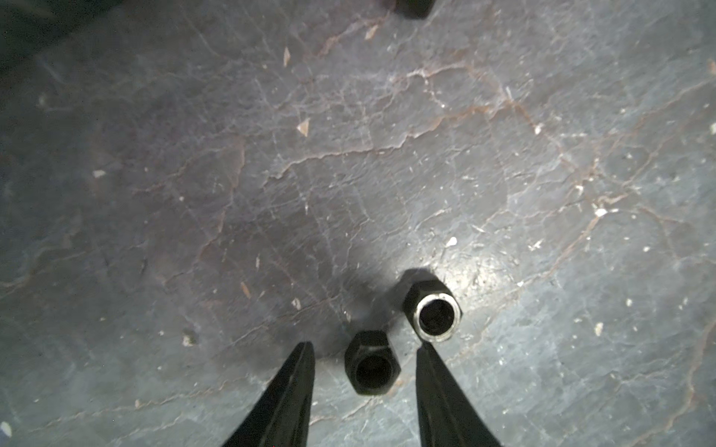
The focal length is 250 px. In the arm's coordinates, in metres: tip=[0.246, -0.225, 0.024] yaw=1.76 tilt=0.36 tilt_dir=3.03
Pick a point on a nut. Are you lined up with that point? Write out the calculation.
Nut: pixel (371, 370)
Spot straight below the gripper: (359, 350)
Offset right in the image ~ 0.006 m
Offset up in the image ~ -0.012 m
Image right, in the arm's axes = (cos(yaw), sin(yaw)) = (cos(1.76), sin(1.76)) = (-0.188, 0.982)
Image up, in the arm's axes = (-sin(yaw), cos(yaw)) = (-0.982, -0.188)
Move = offset right * image right + offset up * image up = 0.006 * (-0.188, 0.982) + (-0.012) * (-0.982, -0.188) = (0.011, 0.008) m
New position = tip + move = (0.246, -0.225) + (0.011, 0.008) = (0.257, -0.217) m
Distance to move = sqrt(0.011**2 + 0.008**2) = 0.014 m
Lined up (within 0.02 m)? 0.014 < 0.02, so yes
